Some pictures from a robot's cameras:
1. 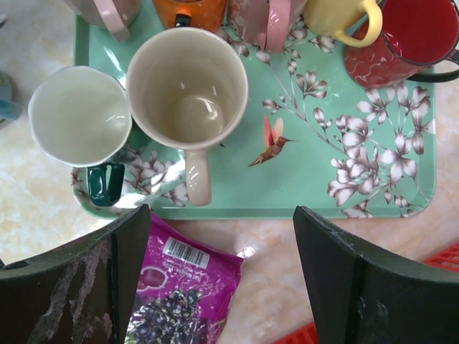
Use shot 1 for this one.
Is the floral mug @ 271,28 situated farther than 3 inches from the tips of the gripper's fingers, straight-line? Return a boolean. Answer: true
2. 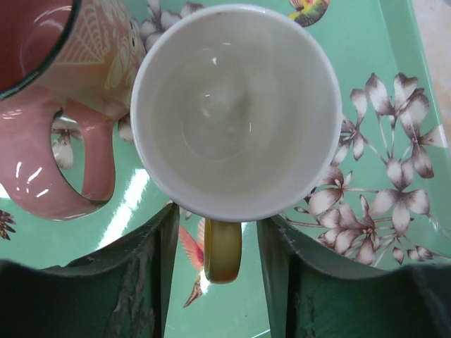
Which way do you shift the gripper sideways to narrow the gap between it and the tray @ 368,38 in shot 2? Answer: right
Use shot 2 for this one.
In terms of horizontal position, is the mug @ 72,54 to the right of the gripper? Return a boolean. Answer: false
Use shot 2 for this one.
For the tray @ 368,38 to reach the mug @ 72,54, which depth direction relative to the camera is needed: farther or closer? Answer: closer
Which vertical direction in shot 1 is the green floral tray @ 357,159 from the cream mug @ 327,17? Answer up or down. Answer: down
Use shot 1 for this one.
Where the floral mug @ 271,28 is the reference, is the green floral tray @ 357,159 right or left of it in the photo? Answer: right
